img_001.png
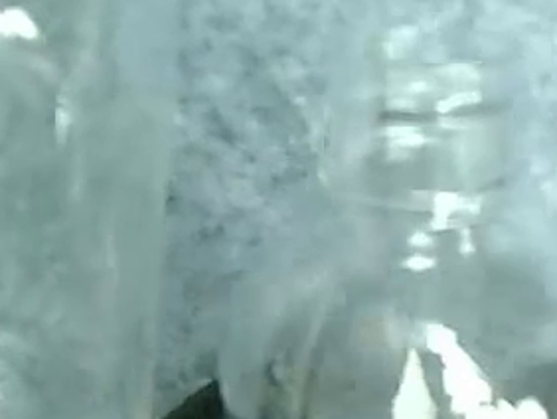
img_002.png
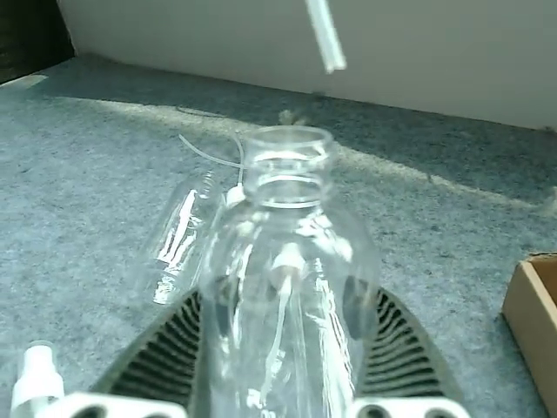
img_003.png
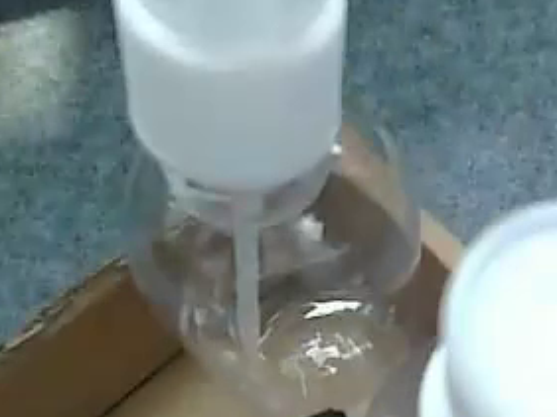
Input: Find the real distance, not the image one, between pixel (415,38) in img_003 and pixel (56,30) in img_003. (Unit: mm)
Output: 95
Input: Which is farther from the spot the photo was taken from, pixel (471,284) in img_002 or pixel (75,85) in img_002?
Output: pixel (75,85) in img_002
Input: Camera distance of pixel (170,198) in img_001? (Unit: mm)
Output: 115
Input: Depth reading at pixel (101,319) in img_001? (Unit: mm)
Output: 125
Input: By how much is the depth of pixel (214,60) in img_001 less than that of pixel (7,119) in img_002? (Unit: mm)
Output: 374
